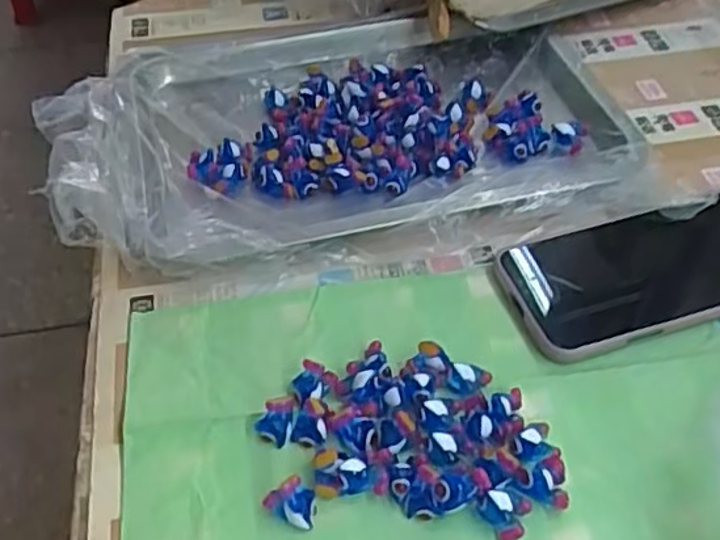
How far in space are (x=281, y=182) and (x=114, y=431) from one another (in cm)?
17.8

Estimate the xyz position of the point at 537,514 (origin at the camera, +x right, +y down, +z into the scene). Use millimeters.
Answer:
(76, 105, 333)

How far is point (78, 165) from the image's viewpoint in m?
0.414

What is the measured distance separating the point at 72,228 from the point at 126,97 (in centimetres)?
12.4

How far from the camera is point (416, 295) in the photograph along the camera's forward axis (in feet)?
1.365

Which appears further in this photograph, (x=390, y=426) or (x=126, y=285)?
(x=126, y=285)

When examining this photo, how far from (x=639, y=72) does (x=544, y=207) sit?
0.635 ft

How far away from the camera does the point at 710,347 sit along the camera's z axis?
394 mm

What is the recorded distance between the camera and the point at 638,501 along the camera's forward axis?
34.3 cm

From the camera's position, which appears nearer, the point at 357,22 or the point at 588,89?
the point at 588,89

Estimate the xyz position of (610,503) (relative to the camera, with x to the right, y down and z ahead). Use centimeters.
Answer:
(11.0, 10.3, 34.2)

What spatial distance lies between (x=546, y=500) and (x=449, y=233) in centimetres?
15.7

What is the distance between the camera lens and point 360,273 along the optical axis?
0.429m

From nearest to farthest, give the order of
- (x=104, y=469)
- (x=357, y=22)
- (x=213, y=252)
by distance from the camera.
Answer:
1. (x=104, y=469)
2. (x=213, y=252)
3. (x=357, y=22)

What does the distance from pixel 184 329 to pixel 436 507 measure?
0.520ft

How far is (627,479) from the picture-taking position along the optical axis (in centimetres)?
35.0

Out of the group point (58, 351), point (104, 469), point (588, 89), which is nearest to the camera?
point (104, 469)

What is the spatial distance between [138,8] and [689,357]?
513mm

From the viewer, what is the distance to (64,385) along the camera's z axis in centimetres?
129.0

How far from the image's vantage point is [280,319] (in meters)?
0.400

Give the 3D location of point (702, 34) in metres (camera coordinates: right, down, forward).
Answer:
(0.264, -0.182, 0.599)

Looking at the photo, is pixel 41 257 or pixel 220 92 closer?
pixel 220 92

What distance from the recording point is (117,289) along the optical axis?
16.65 inches
